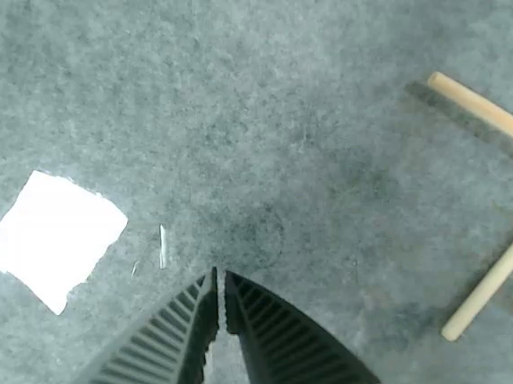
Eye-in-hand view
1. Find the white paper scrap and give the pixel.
(50, 237)
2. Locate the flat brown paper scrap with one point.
flat brown paper scrap not found
